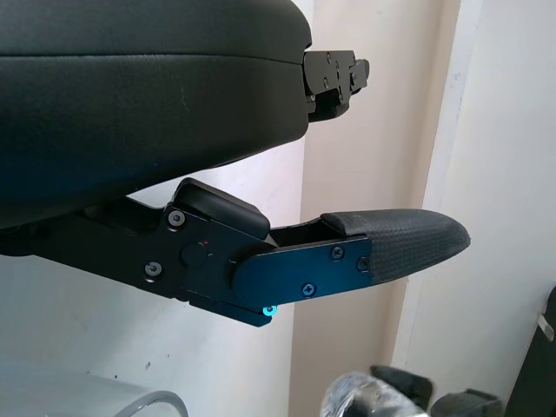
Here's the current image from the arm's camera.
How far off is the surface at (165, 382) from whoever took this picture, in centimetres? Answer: Roughly 24.6 centimetres from the viewpoint.
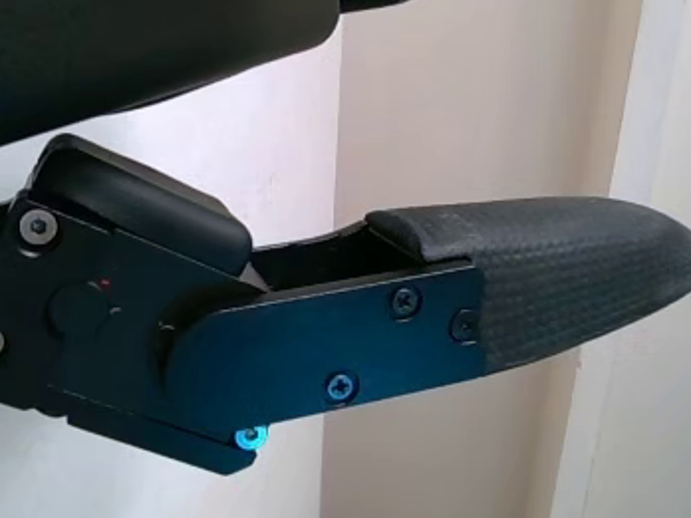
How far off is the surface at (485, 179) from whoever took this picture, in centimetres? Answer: Roughly 70.5 centimetres from the viewpoint.
